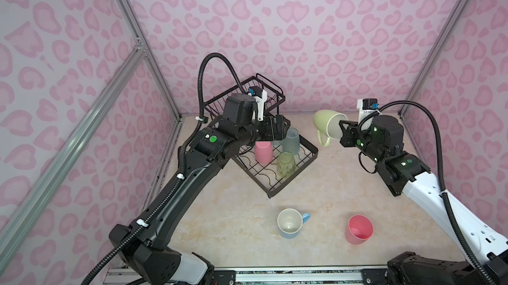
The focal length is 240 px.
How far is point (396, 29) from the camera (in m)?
0.93
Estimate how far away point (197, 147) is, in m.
0.48
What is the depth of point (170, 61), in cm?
102.6
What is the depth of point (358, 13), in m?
0.89
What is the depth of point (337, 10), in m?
0.88
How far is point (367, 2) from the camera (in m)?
0.86
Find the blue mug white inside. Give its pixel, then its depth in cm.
(290, 221), 86.5 cm
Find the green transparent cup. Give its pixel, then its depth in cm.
(286, 165), 91.9 cm
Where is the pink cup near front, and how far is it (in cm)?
(359, 229), 84.8 cm
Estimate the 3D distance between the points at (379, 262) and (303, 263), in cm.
25.5
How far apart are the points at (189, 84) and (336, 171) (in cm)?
79.2
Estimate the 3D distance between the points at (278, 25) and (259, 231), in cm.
78.6
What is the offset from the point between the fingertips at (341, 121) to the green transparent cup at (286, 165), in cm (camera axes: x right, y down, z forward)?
-16.9, 16.3, 15.9
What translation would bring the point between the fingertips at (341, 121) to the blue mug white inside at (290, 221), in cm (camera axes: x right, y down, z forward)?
-15.7, 35.9, 10.4
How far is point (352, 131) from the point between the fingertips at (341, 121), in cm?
10.7
